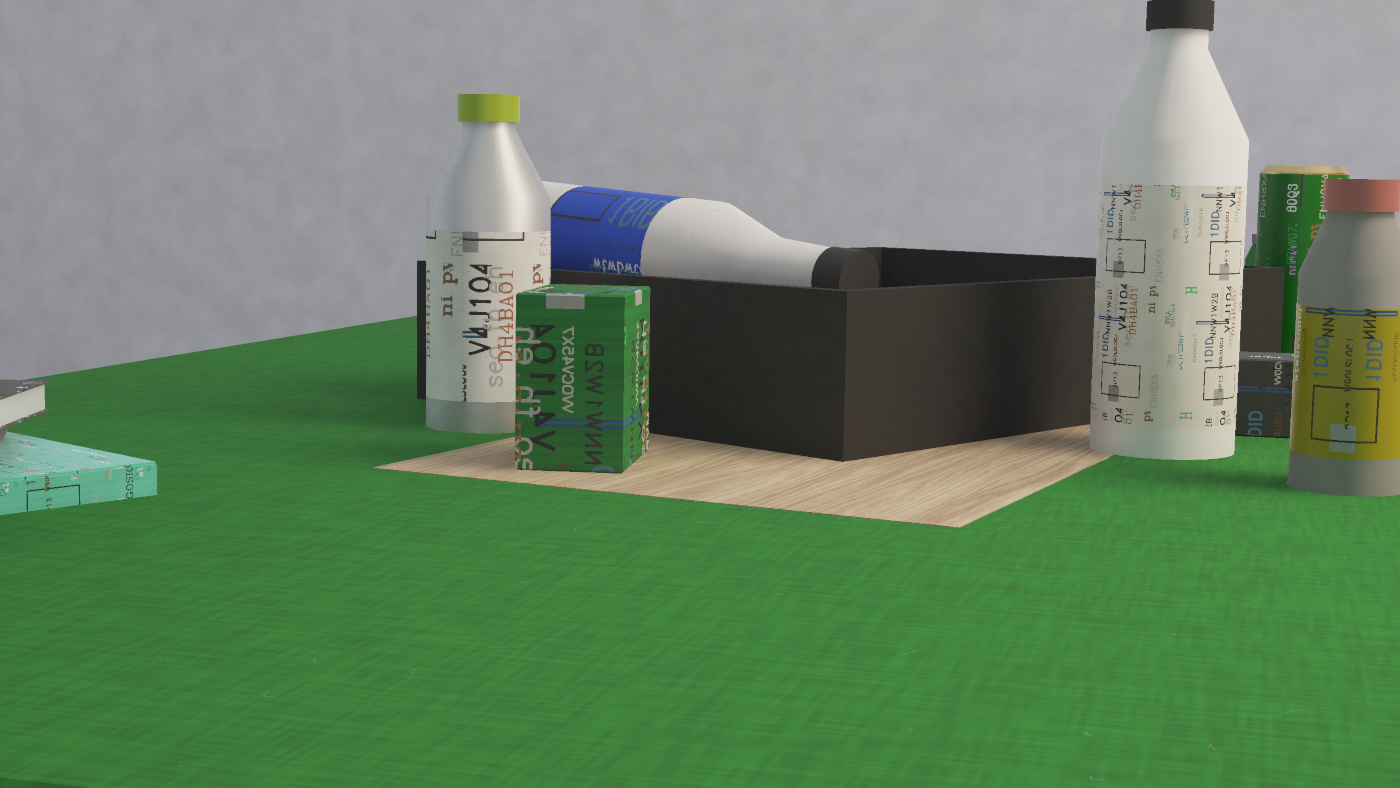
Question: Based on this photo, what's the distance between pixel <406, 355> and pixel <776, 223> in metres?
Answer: 2.23 m

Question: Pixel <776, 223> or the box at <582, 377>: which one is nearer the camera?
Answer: the box at <582, 377>

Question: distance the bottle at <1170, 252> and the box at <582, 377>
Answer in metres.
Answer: 0.27 m

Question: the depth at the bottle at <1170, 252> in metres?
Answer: 0.87 m

